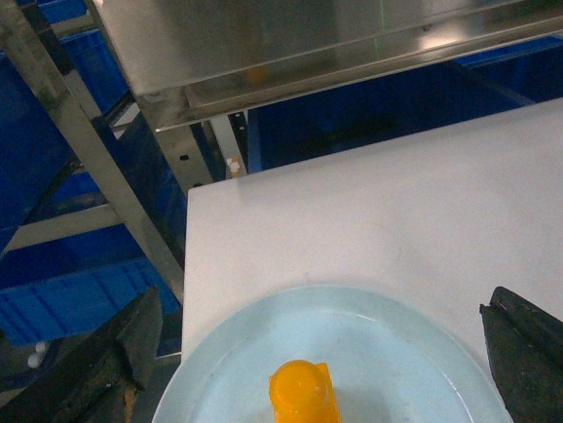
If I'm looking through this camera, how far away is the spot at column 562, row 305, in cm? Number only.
23.7
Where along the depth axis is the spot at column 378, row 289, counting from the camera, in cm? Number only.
26.9
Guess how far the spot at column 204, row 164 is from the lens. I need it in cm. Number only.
50.2
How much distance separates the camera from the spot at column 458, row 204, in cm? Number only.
31.2
